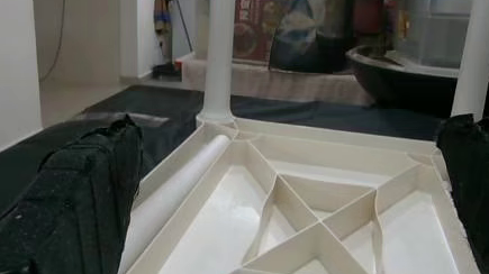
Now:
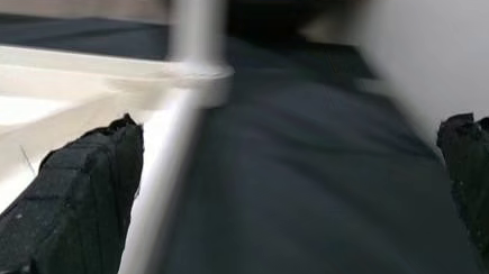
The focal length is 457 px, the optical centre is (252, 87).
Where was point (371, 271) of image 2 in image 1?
out of view
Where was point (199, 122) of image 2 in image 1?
hidden
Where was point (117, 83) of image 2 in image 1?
[420, 157]
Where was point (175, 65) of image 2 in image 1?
hidden
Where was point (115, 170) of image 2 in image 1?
on the gripper
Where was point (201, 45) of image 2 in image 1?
hidden
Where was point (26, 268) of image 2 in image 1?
on the gripper
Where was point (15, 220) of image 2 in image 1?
on the gripper
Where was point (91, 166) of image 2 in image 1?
on the gripper
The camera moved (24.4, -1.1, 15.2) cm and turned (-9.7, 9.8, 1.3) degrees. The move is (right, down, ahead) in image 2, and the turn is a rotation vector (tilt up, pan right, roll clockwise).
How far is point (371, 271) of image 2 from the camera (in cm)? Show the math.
Match in image 1: out of view, so can't triangulate
Estimated depth ≈ 28.6 cm
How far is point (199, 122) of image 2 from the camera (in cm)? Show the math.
Match in image 1: hidden, so can't triangulate
Estimated depth ≈ 45.0 cm
